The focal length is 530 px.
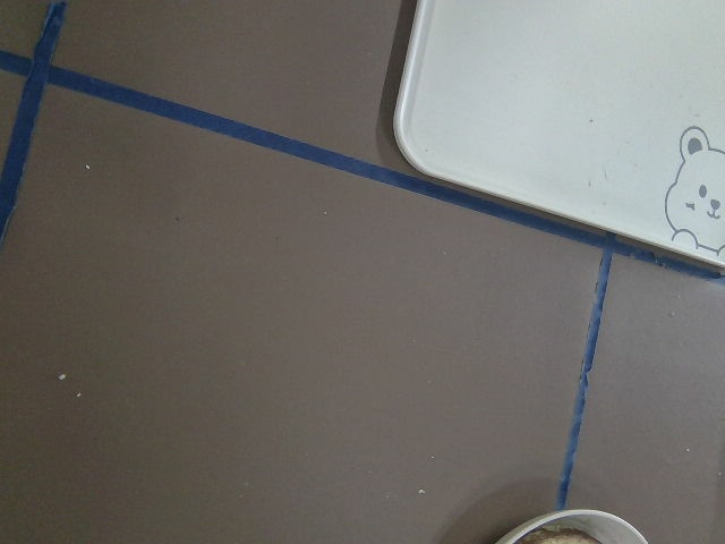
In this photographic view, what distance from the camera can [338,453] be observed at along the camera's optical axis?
1.116 feet

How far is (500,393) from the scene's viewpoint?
1.253ft

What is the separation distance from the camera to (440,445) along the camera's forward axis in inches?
14.41

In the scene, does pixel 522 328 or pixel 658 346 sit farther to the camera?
pixel 658 346

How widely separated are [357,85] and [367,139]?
35mm

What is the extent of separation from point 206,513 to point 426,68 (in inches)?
12.33

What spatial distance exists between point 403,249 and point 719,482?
0.37m

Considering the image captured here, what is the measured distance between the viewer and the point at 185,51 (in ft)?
0.99

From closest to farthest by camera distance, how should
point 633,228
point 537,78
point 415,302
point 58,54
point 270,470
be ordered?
1. point 58,54
2. point 270,470
3. point 415,302
4. point 537,78
5. point 633,228

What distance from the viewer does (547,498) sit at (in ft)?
1.31

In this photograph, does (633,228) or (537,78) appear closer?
(537,78)

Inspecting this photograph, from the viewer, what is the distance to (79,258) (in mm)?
287

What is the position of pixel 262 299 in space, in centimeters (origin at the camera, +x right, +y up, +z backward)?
(-6.1, -1.5, -32.1)

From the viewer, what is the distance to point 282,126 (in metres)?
0.32

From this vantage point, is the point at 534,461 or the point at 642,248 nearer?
the point at 534,461

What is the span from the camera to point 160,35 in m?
0.30

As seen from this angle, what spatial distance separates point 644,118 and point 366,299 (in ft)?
0.90

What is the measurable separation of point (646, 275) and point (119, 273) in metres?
0.39

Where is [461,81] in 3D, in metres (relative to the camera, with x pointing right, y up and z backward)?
(0.068, 0.133, -0.361)

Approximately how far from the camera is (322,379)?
0.34 metres

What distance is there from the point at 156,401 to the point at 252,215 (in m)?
0.12

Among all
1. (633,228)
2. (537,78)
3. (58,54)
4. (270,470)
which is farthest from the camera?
(633,228)

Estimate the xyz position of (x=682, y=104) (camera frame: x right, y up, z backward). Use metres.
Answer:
(0.264, 0.141, -0.433)
